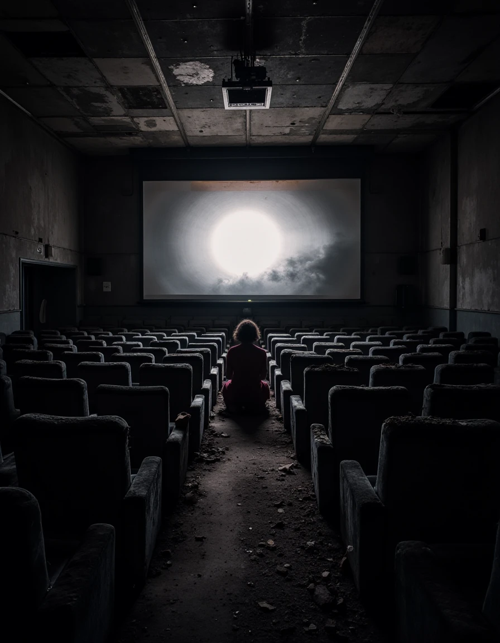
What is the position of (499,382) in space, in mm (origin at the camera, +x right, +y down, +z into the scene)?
(2084, 510, 3869)

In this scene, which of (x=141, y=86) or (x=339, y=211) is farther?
(x=339, y=211)

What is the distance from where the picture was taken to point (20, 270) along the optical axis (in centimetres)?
953

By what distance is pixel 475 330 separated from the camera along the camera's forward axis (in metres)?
9.60

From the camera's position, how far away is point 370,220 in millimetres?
12922

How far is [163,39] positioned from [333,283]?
766 cm

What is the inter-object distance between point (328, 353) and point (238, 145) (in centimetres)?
905

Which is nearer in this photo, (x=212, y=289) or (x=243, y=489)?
(x=243, y=489)

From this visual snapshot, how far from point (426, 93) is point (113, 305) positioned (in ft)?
30.4

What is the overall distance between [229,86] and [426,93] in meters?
4.39

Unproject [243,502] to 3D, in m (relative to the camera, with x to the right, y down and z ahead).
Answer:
(-0.04, 1.15, 2.94)

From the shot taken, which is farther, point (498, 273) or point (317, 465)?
point (498, 273)

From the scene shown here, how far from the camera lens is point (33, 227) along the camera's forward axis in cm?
1005

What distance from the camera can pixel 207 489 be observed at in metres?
3.13

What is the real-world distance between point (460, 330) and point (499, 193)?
3.23 metres

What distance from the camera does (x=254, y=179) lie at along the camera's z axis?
501 inches

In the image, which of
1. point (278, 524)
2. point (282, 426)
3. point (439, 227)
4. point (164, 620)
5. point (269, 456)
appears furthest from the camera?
point (439, 227)

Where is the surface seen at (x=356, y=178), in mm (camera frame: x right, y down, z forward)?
(2925, -3923, 12758)

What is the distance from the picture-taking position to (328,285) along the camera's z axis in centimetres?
1294

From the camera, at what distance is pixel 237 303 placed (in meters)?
12.9

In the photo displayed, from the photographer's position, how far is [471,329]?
9.80 m

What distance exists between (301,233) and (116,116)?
5490 millimetres

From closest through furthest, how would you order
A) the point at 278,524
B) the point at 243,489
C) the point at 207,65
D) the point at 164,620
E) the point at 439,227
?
the point at 164,620 < the point at 278,524 < the point at 243,489 < the point at 207,65 < the point at 439,227
